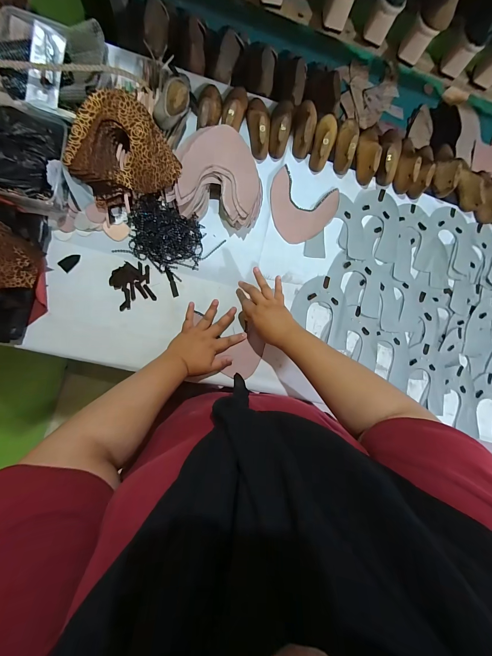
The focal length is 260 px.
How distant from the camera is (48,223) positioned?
535 mm

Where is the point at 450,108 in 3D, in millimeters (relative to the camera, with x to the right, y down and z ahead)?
(691, -745, 885)

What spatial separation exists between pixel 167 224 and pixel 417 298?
622mm

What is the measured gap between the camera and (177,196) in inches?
21.23

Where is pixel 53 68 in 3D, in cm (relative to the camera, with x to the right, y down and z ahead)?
(-37.2, -50.2, 50.5)

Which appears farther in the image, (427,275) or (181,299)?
(427,275)

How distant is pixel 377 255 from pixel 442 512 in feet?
1.876

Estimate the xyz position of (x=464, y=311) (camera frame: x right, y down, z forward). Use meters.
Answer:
(0.561, -0.043, 0.670)

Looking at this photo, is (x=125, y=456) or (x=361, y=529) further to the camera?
(x=125, y=456)

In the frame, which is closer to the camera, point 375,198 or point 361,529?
point 361,529

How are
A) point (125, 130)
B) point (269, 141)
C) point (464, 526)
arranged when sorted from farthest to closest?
1. point (269, 141)
2. point (125, 130)
3. point (464, 526)

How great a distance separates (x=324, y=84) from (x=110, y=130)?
23.26 inches

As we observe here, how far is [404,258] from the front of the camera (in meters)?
0.655

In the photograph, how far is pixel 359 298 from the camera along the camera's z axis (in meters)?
0.634

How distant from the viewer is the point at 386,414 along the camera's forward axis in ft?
1.244

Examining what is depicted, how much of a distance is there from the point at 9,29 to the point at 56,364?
105.0 centimetres

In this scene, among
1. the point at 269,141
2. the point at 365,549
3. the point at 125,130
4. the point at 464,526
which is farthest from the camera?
the point at 269,141

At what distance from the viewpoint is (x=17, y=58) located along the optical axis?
1.603ft

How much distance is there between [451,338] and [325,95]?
0.709m

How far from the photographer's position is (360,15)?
0.543 m

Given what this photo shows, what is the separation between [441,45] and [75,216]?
89.1 centimetres

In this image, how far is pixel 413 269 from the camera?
66.4cm

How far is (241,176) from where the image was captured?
1.823 ft
